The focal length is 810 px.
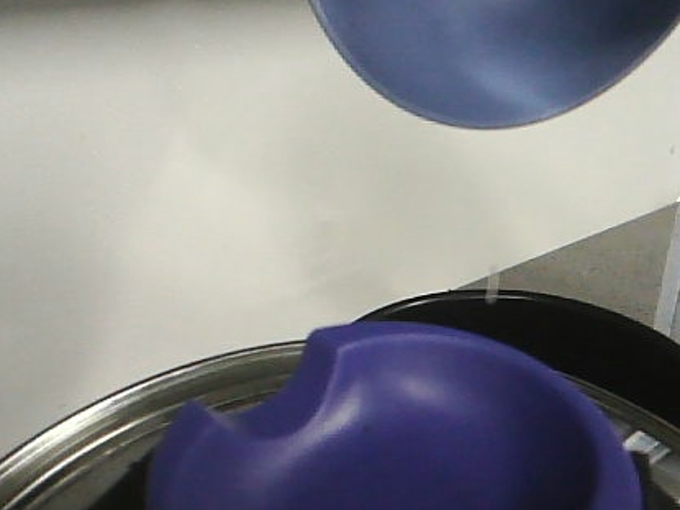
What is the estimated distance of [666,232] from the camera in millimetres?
788

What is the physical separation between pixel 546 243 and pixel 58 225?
0.449m

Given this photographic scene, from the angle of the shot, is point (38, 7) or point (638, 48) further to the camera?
point (38, 7)

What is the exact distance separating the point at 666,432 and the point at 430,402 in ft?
0.263

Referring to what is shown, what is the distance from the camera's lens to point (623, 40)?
27.8 centimetres

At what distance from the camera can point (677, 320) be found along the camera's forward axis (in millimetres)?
642

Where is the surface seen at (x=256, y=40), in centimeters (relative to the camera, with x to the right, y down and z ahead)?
(-4.9, -12.6, 48.3)

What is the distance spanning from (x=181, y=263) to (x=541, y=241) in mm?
363

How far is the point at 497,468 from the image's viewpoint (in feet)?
0.354

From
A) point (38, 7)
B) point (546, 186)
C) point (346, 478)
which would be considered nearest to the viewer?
point (346, 478)

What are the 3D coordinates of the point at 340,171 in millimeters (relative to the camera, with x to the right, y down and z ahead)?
(0, -58, 558)

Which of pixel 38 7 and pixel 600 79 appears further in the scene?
pixel 38 7

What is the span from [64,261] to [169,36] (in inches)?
5.40

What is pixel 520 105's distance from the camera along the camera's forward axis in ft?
0.918

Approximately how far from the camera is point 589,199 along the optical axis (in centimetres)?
75.4

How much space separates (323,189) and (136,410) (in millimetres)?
393

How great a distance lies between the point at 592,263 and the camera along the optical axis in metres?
0.732

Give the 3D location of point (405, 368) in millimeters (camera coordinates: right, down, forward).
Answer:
(10, 16, 117)

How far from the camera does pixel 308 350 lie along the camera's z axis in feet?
0.388

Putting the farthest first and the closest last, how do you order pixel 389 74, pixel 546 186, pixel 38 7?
pixel 546 186, pixel 38 7, pixel 389 74

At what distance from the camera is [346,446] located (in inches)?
4.31

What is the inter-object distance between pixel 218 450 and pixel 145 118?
0.384 metres

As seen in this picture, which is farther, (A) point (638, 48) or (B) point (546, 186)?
(B) point (546, 186)
